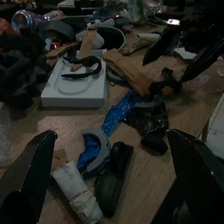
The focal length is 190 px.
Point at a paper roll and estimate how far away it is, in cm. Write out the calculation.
Location: (77, 189)
Endpoints: (68, 200), (88, 189)
Apparent span = √((88 − 68)² + (200 − 189)²) = 23 px
Actual span ≈ 2.3 cm
Distance = focal length × actual span ÷ apparent span = 190 × 2.3 ÷ 23 = 19.0 cm
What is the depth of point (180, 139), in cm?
9.5
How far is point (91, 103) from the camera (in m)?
0.316
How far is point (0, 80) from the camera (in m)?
0.301
